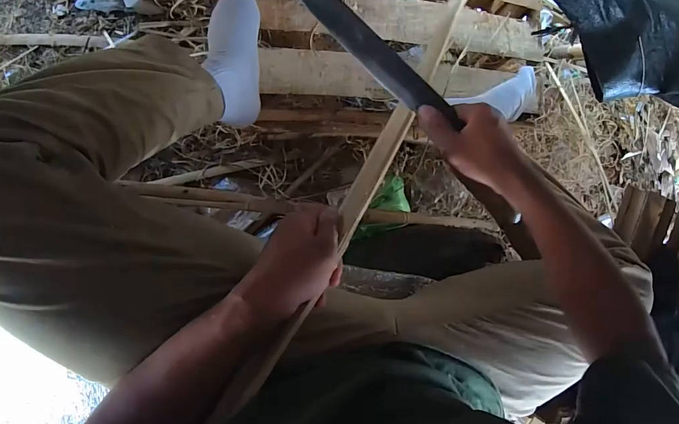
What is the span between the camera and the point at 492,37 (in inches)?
28.30

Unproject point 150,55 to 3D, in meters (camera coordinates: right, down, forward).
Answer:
(-0.248, -0.205, 0.467)

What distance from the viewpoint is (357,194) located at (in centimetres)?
42.0

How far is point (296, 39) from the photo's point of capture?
782 mm

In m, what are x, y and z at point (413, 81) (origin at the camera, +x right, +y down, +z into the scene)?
(0.088, -0.152, 0.457)

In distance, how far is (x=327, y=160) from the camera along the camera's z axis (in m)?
1.036

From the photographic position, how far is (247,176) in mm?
983

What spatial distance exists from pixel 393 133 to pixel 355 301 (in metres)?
0.196

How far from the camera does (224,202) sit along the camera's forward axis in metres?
0.786

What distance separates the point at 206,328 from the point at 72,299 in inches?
4.64

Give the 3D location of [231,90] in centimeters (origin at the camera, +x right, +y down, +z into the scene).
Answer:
(-15.7, -17.7, 56.4)

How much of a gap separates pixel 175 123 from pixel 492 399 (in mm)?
515

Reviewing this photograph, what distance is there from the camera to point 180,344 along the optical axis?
0.303 m

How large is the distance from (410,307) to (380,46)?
0.306 metres

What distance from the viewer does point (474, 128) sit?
0.436 metres

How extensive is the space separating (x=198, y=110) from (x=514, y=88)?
1.787 feet

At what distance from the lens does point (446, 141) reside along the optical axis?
458 mm
